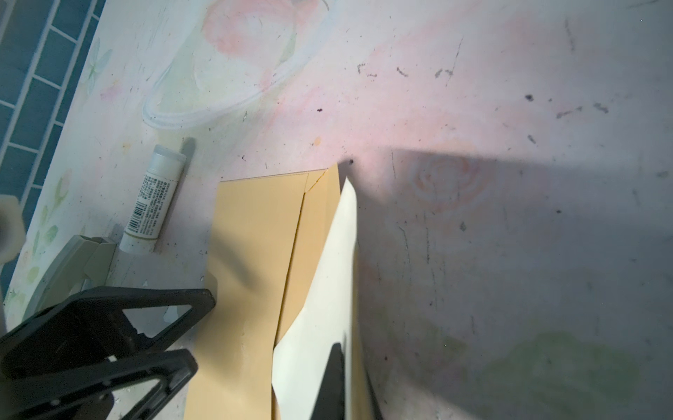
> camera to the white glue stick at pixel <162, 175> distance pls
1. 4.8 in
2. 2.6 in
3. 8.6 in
3
